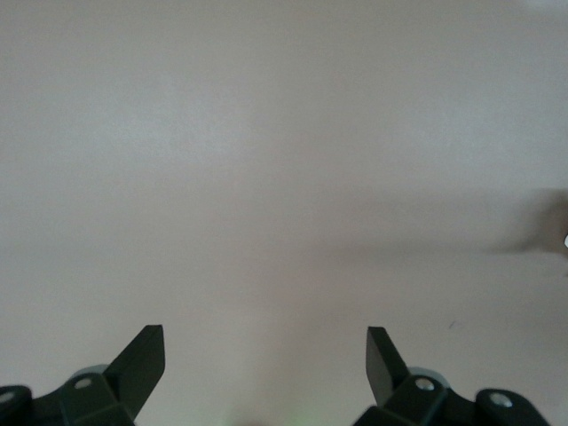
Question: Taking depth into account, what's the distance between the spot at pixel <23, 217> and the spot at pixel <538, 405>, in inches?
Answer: 41.7

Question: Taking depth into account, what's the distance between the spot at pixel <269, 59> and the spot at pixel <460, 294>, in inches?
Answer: 21.8

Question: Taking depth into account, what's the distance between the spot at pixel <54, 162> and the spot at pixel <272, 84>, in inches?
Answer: 16.1

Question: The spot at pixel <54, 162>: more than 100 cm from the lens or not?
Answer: no

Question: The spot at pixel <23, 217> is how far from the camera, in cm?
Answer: 62.2

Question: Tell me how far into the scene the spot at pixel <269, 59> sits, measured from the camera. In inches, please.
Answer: 22.7

